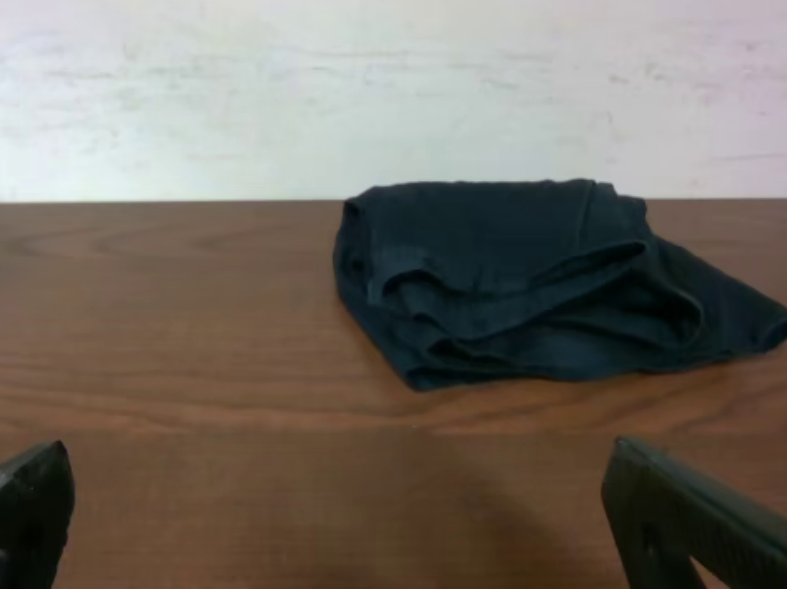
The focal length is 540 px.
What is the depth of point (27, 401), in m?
0.344
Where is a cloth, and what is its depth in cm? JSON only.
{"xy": [511, 280], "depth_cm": 39.6}
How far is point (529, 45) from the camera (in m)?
0.527
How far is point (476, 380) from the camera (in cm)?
35.4
